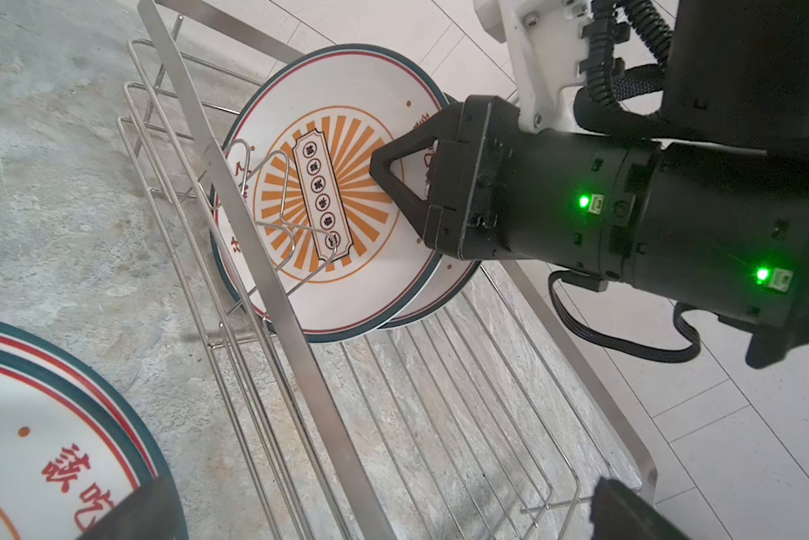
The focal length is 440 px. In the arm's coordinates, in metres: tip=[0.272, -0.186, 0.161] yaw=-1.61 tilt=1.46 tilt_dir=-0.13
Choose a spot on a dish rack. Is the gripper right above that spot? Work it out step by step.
Dish rack: pixel (466, 427)
Going straight down, the gripper lands: below the image
Offset right in the image ~ 0.230 m
Offset up in the image ~ 0.197 m
Image right, in the arm's axes = (cos(yaw), sin(yaw)) = (cos(-1.61), sin(-1.61)) = (-0.039, -0.999)
Image up, in the arm's axes = (-sin(yaw), cos(yaw)) = (0.999, -0.039)
Move = offset right * image right + offset up * image up = 0.230 * (-0.039, -0.999) + 0.197 * (0.999, -0.039) = (0.188, -0.237) m
Goal = tip + move = (0.272, -0.186) + (0.188, -0.237) = (0.460, -0.423) m
Length of the move = sqrt(0.188**2 + (-0.237)**2) = 0.303 m
Lined up (within 0.02 m)? 0.303 >= 0.02, so no
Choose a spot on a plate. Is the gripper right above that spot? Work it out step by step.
Plate: pixel (348, 96)
Going straight down, the gripper lands: below the image
Offset right in the image ~ -0.018 m
Offset up in the image ~ 0.254 m
Image right, in the arm's axes = (cos(yaw), sin(yaw)) = (cos(-1.61), sin(-1.61)) = (-0.039, -0.999)
Image up, in the arm's axes = (-sin(yaw), cos(yaw)) = (0.999, -0.039)
Move = offset right * image right + offset up * image up = -0.018 * (-0.039, -0.999) + 0.254 * (0.999, -0.039) = (0.254, 0.008) m
Goal = tip + move = (0.272, -0.186) + (0.254, 0.008) = (0.526, -0.178) m
Length of the move = sqrt(0.254**2 + 0.008**2) = 0.254 m
Lined up (within 0.02 m)? 0.254 >= 0.02, so no
